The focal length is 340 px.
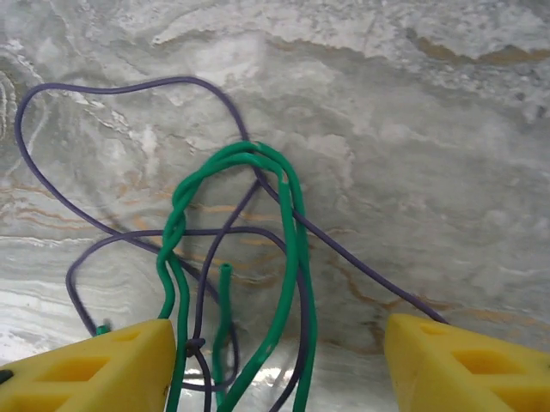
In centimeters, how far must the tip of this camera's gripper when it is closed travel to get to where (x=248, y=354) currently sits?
2.2

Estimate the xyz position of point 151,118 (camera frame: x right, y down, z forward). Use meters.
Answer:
(-0.042, -0.030, 0.113)

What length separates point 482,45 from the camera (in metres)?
0.092

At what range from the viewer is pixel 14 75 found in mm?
123

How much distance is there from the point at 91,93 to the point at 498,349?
140 millimetres

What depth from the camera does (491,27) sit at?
0.302 ft

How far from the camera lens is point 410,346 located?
78mm

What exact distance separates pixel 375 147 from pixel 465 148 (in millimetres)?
25

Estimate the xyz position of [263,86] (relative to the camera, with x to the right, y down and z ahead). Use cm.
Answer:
(-0.4, -3.8, 10.5)

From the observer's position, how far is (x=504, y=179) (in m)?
0.092

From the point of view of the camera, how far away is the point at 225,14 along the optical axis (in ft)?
0.349

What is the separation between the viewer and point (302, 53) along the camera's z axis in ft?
0.335

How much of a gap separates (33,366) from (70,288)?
6.0cm

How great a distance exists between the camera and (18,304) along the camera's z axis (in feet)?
0.412

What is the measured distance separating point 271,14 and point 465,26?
0.185 feet

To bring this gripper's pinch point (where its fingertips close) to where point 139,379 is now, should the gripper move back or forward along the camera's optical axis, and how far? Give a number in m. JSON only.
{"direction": "back", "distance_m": 0.021}

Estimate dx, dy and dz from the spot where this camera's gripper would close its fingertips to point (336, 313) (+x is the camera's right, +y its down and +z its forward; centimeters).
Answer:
(1.7, -0.2, 0.9)

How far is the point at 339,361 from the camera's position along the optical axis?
0.337ft

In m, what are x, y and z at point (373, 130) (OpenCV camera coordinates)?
(0.029, -0.023, 0.099)

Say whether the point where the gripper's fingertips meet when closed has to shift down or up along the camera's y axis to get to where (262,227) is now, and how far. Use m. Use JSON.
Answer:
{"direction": "up", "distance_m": 0.029}

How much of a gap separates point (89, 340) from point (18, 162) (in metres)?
0.084

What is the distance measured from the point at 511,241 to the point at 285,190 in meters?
0.065
